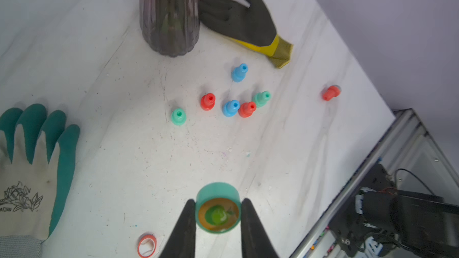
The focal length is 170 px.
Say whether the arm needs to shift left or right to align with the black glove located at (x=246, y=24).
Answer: Right, no doubt.
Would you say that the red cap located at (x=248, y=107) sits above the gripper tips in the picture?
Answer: Yes.
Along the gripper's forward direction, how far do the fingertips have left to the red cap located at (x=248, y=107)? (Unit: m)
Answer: 0.218 meters.
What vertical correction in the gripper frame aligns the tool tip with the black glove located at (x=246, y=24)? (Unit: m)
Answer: It's 0.081 meters up.
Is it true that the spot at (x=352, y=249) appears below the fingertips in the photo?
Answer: Yes.
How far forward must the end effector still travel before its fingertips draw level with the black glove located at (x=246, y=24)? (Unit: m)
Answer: Roughly 0.346 meters.
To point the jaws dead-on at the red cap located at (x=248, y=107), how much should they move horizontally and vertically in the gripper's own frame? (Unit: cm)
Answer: Move the gripper 5.1 centimeters to the right and 4.4 centimeters down.
